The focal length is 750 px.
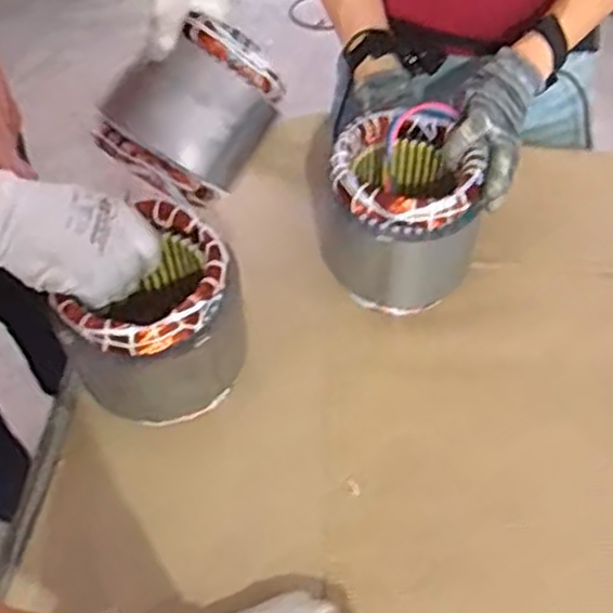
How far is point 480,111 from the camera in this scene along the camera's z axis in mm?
720

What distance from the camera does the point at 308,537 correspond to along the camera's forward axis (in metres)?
0.669

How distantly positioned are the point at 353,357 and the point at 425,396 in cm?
8.2

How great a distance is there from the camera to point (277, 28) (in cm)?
258.5

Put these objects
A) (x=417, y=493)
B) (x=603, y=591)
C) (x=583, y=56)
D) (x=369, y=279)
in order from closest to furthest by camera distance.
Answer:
(x=603, y=591)
(x=417, y=493)
(x=369, y=279)
(x=583, y=56)

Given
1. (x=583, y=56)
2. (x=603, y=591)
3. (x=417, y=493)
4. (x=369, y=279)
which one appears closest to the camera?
(x=603, y=591)

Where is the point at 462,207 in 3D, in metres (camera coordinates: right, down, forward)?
(0.145, -0.091, 0.676)

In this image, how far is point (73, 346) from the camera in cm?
64.8

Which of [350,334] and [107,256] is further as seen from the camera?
[350,334]

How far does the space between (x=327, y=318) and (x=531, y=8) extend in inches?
17.11

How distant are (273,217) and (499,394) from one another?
0.354m

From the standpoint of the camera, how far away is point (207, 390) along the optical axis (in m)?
0.678

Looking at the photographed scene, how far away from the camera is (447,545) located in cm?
65.1

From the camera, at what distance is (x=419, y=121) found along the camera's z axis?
735 mm

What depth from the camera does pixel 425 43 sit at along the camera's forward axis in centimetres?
83.1

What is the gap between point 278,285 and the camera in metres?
0.909

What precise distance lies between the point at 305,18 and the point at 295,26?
5.0cm

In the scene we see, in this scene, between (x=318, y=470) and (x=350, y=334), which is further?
(x=350, y=334)

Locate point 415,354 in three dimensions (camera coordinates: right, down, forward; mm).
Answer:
(112, 48, 761)

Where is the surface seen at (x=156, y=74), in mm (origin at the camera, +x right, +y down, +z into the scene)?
(-144, -227, 738)

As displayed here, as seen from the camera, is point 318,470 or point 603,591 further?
point 318,470

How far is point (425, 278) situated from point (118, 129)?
1.091 feet

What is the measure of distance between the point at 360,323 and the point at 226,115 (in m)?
0.249
